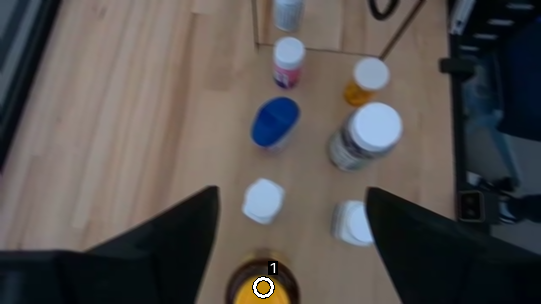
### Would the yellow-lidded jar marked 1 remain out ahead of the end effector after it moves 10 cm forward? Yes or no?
no

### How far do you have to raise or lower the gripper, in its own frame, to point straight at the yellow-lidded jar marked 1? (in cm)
down 13.1

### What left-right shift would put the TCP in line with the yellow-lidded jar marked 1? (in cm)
left 1.7

